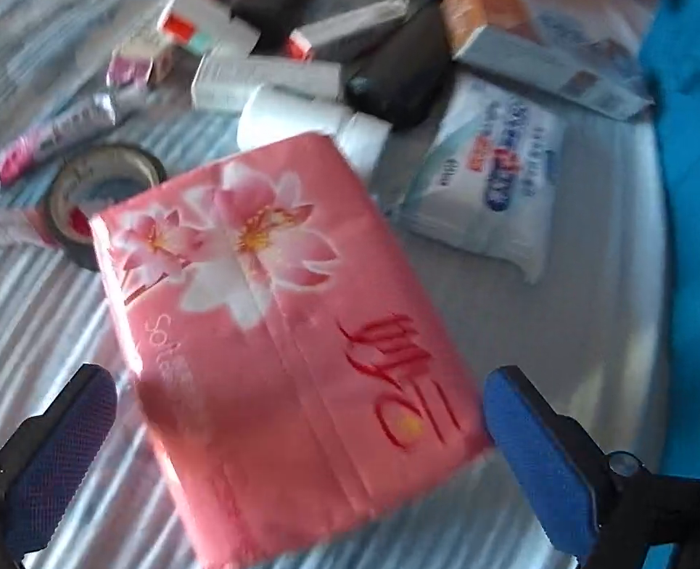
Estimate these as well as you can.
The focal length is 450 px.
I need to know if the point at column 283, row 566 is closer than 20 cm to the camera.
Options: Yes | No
Yes
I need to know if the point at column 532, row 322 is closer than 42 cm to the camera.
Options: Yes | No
Yes
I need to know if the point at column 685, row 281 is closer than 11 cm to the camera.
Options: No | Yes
No
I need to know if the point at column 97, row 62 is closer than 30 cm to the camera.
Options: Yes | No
Yes
